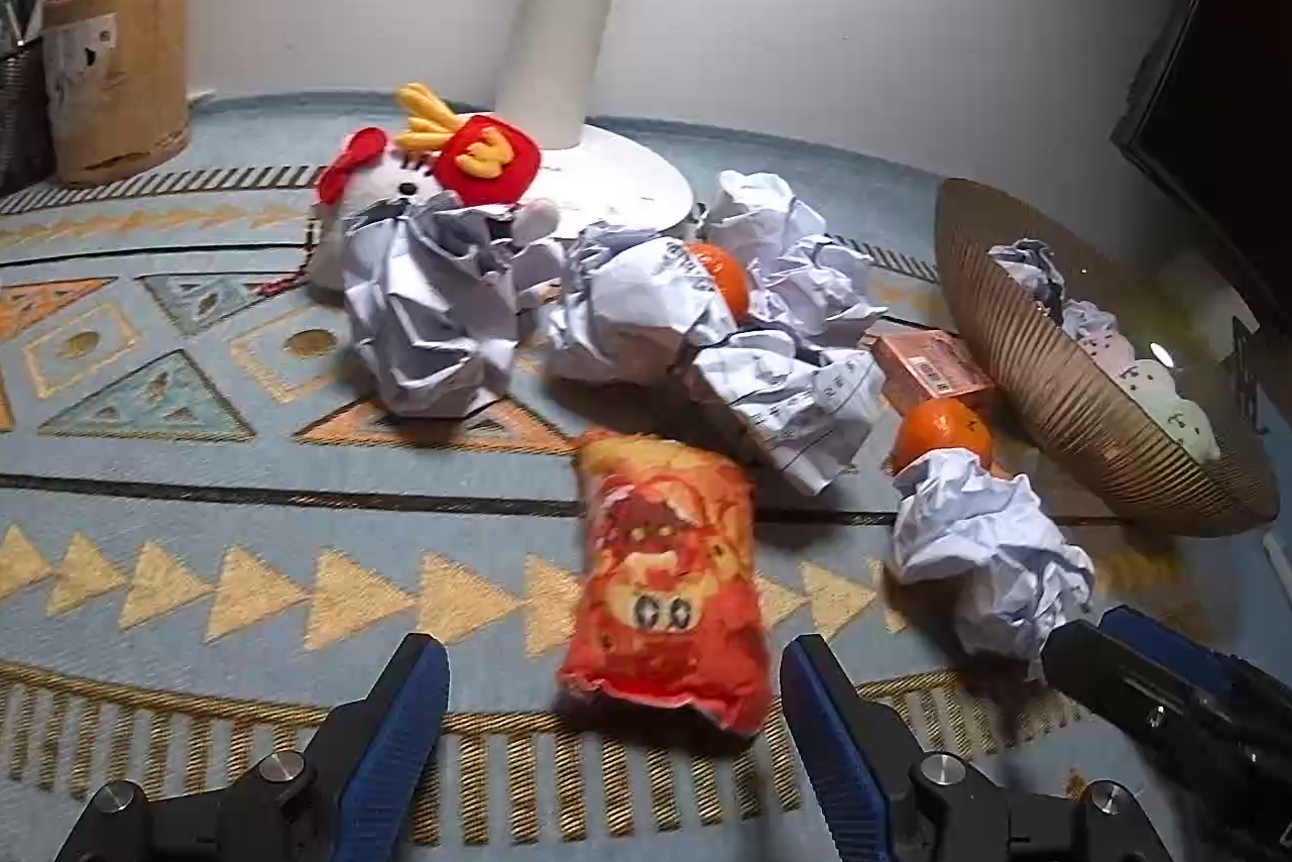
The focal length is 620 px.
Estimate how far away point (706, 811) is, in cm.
12.8
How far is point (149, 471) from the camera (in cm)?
14.5
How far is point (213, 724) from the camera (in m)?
0.111
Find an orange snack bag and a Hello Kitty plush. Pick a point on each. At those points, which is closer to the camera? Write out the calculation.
Orange snack bag: at (669, 585), depth ≈ 13.7 cm
Hello Kitty plush: at (437, 169), depth ≈ 18.7 cm
Depths: 13.7 < 18.7
Answer: orange snack bag
